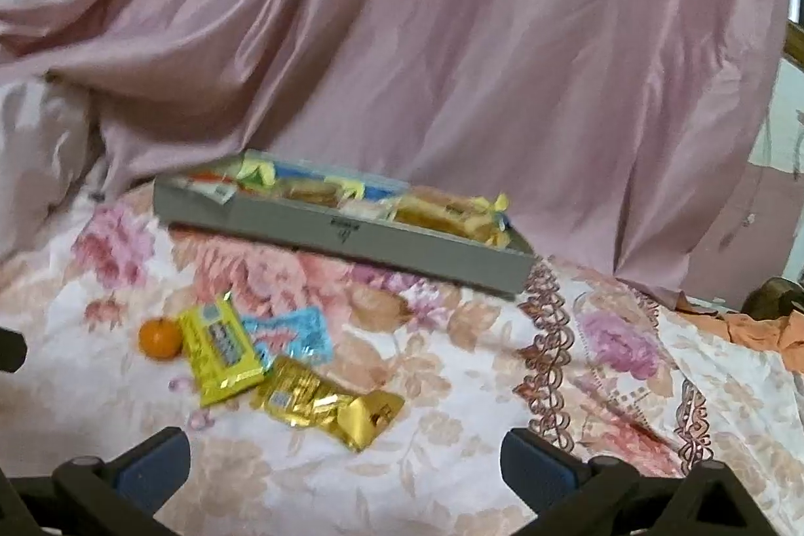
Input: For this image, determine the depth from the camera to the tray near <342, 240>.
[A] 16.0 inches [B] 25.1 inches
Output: A
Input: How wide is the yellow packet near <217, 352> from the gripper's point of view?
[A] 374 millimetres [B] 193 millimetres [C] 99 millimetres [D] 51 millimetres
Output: D
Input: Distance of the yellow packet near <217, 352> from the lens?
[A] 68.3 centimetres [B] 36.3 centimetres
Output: B
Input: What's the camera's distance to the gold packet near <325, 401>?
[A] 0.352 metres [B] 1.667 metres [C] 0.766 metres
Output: A
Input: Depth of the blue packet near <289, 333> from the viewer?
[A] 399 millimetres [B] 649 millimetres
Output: A
